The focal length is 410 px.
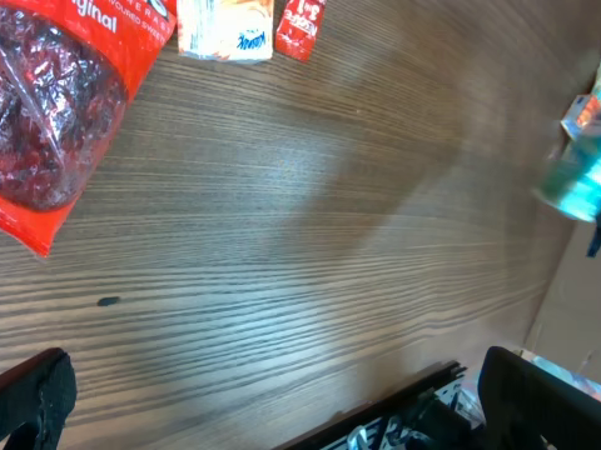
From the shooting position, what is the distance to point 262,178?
0.29 m

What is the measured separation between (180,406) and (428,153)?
0.33 metres

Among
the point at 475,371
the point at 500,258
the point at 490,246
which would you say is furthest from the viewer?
the point at 475,371

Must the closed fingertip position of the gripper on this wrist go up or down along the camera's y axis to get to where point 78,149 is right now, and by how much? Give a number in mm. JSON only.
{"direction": "up", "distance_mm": 66}

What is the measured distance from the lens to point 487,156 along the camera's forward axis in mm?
513

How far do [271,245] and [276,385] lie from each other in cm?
15.4

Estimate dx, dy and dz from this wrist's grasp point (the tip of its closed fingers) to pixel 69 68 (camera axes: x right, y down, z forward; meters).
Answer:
(-0.079, -0.092, 0.050)

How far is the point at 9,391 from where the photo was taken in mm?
71

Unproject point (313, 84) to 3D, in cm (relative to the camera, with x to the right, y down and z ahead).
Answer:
(0.9, -10.0, 29.0)

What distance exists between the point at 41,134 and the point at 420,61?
31.3 cm

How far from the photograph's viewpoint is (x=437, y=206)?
0.47 metres

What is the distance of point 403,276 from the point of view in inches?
18.80

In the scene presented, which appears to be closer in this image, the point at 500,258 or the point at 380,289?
the point at 380,289

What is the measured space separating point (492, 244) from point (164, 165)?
541 mm

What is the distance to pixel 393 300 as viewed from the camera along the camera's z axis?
0.48 metres

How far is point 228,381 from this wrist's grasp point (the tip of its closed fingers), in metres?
0.27

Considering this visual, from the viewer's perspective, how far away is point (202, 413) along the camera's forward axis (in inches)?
12.99

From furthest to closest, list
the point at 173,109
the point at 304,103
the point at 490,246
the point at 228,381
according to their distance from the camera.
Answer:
the point at 490,246 > the point at 228,381 > the point at 304,103 > the point at 173,109

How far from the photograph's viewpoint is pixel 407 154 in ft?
1.30

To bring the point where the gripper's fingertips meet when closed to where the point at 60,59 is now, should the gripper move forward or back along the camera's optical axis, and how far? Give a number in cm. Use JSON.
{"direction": "forward", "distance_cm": 4.7}

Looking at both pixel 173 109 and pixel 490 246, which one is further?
pixel 490 246

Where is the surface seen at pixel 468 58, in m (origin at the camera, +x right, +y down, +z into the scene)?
(0.167, -0.166, 0.412)

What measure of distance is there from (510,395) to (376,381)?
0.47 metres

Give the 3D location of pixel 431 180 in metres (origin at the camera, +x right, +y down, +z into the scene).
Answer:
(0.140, -0.048, 0.445)

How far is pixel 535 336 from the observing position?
966 millimetres

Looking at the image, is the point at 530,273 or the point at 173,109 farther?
the point at 530,273

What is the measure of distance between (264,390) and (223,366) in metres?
0.07
